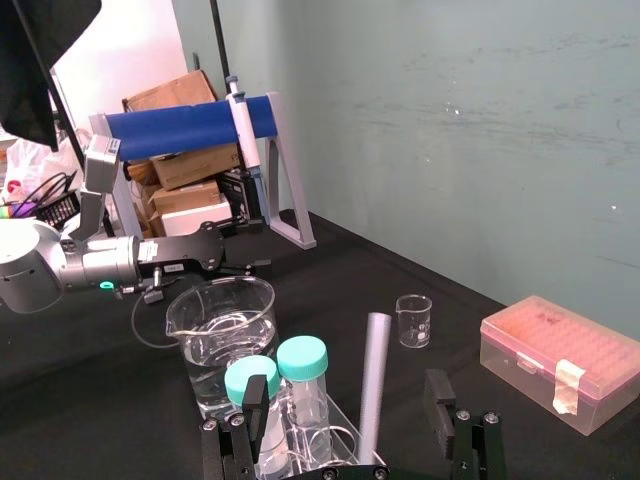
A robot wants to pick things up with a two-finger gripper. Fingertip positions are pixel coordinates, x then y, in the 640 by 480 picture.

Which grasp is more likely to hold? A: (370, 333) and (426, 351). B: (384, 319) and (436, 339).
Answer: B

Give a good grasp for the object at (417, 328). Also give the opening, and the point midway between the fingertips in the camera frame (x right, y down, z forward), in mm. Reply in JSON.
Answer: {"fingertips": [[387, 323], [440, 325]], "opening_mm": 60, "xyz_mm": [104, 90, 453]}

